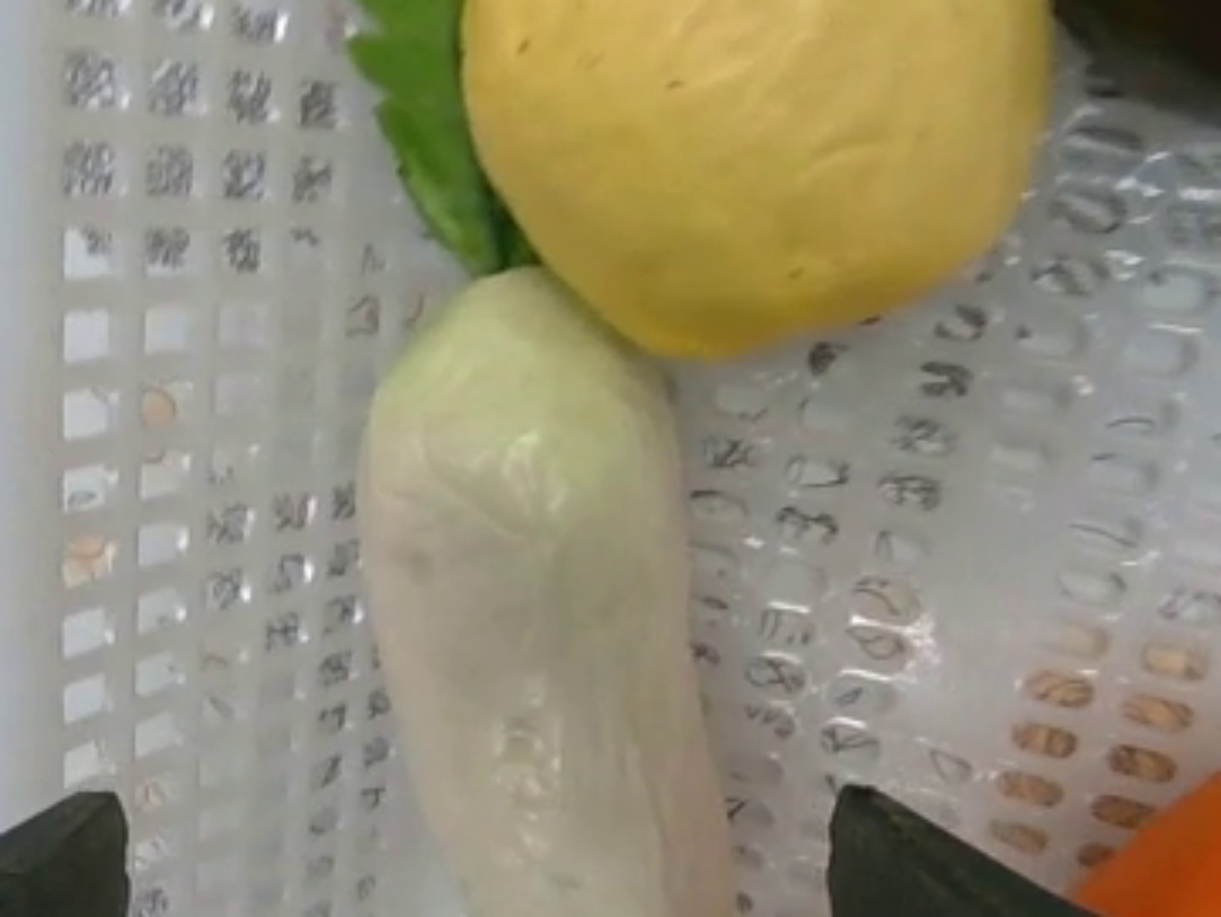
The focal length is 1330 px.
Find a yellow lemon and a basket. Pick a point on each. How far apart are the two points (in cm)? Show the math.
Yellow lemon: pixel (762, 49), depth ≈ 14.4 cm
Basket: pixel (1188, 495), depth ≈ 21.0 cm
Offset across the image ≈ 9.1 cm
Depth offset = 21.0 - 14.4 = 6.6 cm
Distance = sqrt(offset across the image^2 + depth offset^2) = sqrt(9.1^2 + 6.6^2) = 11.2 cm
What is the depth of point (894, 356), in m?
0.219
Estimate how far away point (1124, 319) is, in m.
0.205
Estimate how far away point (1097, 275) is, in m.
0.206
